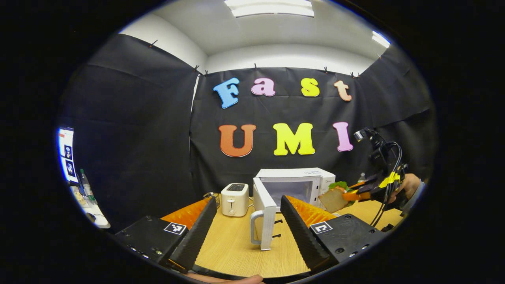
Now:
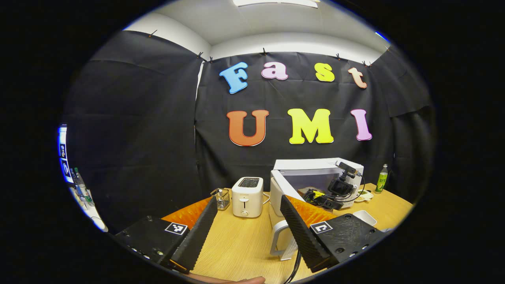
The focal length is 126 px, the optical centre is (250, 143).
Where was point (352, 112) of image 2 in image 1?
[334, 125]
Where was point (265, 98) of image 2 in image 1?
[253, 113]
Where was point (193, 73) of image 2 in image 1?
[190, 86]
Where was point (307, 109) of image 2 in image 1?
[291, 124]
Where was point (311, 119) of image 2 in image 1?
[294, 133]
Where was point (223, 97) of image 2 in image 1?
[216, 111]
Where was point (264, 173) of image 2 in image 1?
[250, 180]
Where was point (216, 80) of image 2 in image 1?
[210, 94]
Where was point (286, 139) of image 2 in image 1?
[270, 150]
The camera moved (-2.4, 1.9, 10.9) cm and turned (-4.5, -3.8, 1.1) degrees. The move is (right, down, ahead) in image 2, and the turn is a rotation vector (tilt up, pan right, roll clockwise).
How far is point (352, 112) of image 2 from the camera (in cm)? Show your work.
In image 1: (334, 125)
Lens distortion: too large to triangulate
Depth: about 71.6 cm
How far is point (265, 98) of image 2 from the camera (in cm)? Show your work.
In image 1: (253, 113)
Lens distortion: too large to triangulate
Depth: about 87.5 cm
